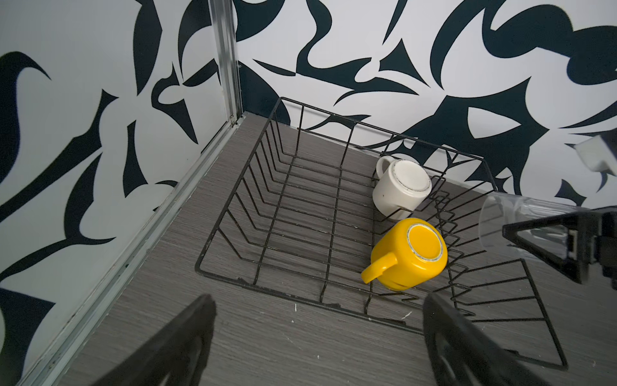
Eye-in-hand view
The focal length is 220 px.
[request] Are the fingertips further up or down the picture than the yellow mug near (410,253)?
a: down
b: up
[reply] a
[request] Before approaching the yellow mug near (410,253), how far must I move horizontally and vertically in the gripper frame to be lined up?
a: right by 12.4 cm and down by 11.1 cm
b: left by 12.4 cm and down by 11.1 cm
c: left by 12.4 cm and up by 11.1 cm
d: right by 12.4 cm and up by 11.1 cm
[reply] a
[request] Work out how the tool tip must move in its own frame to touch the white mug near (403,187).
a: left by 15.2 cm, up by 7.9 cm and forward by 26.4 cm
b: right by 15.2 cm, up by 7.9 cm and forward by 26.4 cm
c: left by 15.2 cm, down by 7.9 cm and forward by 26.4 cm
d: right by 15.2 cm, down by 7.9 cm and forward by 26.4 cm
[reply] d
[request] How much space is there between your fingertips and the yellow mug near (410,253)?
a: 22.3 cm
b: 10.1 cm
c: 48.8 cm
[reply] a
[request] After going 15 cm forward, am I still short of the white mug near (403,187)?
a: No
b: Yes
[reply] b
